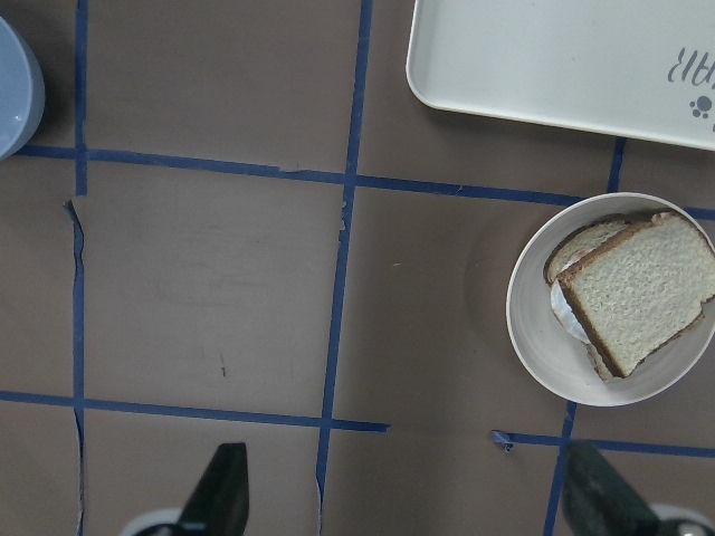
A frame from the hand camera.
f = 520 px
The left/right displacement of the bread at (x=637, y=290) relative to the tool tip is 23 cm to the right.
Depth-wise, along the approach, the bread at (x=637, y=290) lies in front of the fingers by 30 cm.
